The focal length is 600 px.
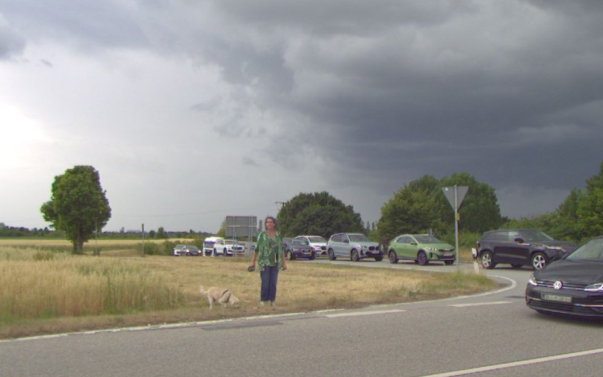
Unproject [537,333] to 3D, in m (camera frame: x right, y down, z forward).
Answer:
(3.23, 1.91, 8.12)

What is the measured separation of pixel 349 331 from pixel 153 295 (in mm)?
5105

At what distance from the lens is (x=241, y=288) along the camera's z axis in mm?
13551

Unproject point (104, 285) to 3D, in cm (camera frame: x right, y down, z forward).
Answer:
(-351, 167, 1048)

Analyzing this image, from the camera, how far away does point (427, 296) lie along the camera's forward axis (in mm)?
12037

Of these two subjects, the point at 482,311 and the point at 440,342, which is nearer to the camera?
the point at 440,342

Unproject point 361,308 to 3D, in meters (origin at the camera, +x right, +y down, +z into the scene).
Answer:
(1.02, 1.98, 10.07)

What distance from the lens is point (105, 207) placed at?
5831 cm

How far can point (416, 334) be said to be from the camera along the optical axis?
7.91 m

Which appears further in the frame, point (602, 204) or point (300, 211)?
point (300, 211)

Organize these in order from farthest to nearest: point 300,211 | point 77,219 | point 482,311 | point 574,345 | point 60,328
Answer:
1. point 300,211
2. point 77,219
3. point 482,311
4. point 60,328
5. point 574,345

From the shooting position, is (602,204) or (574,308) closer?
(574,308)

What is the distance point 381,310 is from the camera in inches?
392

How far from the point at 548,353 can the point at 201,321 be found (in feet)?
15.3

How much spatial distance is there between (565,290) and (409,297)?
117 inches

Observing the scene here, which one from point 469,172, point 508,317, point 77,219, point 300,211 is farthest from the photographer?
point 300,211

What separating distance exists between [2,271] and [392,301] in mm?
7186

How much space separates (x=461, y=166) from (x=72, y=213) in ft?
127

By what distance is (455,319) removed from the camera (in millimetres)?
9242

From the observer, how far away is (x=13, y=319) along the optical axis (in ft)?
26.8

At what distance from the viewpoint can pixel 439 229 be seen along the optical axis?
55.4 m

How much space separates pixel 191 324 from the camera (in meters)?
8.31

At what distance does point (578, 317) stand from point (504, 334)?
2.31m
